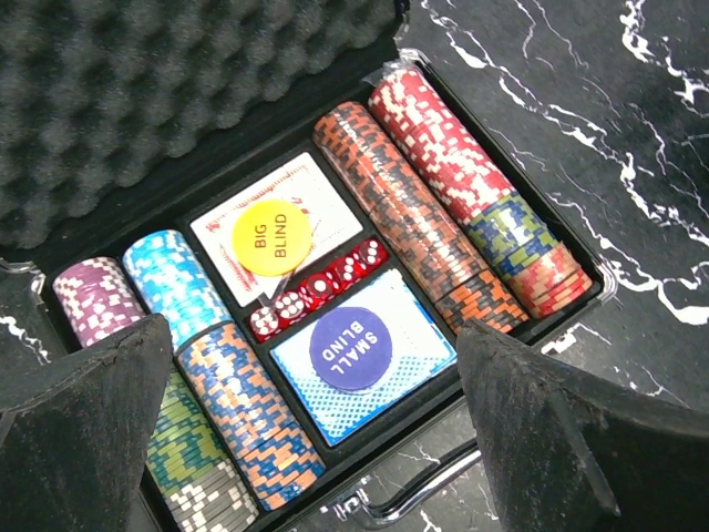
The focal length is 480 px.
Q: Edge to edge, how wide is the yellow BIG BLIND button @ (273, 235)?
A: 48 millimeters
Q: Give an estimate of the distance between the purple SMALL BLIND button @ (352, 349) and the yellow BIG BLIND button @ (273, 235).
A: 83 millimeters
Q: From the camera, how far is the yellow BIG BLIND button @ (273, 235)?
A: 291 millimeters
